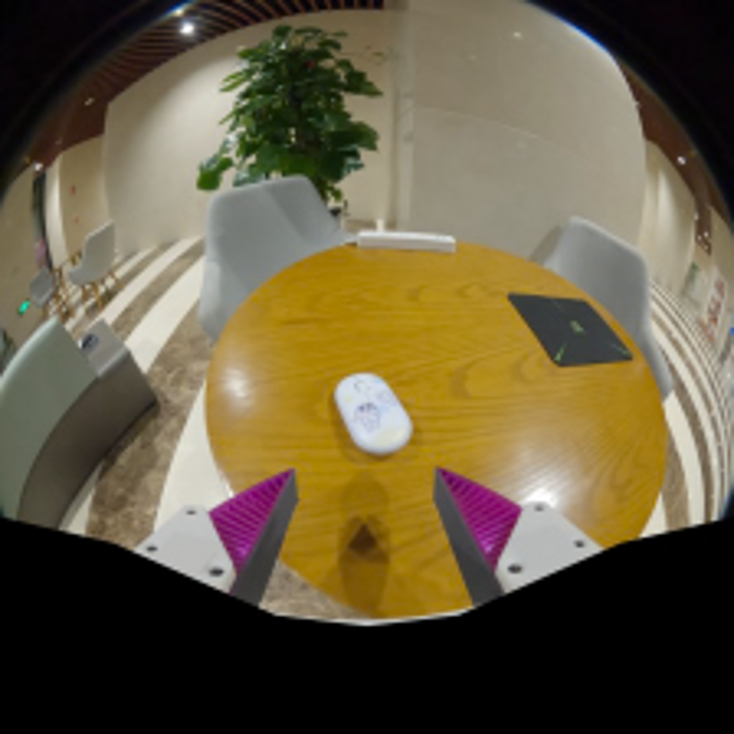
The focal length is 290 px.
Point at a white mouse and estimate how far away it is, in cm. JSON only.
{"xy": [368, 411], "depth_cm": 27.6}
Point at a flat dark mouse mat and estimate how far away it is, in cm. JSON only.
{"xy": [568, 329], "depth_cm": 41.9}
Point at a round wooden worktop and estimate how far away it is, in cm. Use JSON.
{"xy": [460, 401], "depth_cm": 31.5}
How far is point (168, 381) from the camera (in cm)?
137.7
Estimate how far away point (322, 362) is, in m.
0.36
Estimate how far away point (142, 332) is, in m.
1.71
